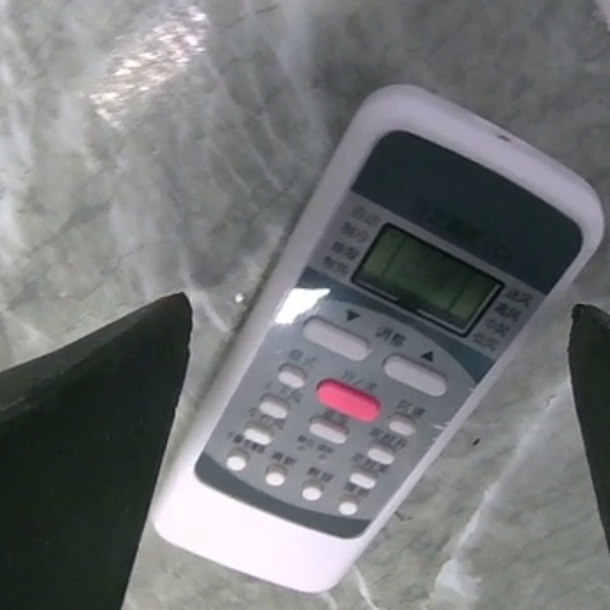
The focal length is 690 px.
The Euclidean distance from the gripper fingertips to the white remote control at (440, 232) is 2.8 centimeters.
